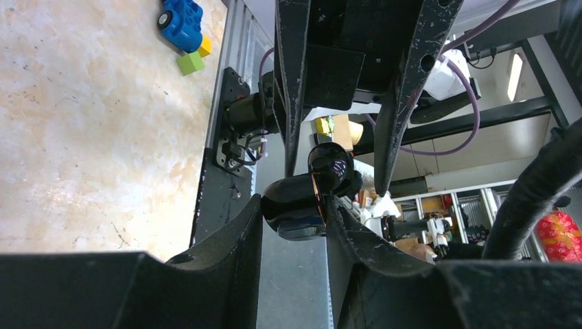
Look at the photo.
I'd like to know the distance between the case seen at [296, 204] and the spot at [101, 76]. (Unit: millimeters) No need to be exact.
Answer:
about 302 mm
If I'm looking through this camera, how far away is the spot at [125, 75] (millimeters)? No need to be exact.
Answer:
about 349 mm
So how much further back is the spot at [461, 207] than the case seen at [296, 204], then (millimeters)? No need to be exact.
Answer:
about 3465 mm
